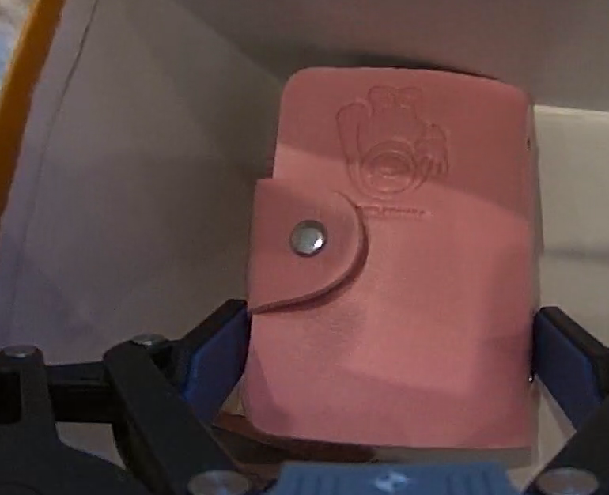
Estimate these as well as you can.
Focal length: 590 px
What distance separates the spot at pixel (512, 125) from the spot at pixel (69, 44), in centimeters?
10.5 centimeters.
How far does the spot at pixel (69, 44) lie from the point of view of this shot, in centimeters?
12.6 centimeters.
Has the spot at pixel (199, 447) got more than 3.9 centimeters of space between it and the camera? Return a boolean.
True
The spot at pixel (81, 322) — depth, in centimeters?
14.2 centimeters.
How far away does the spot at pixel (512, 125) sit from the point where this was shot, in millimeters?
125 millimeters.
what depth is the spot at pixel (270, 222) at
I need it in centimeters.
12.8 centimeters.
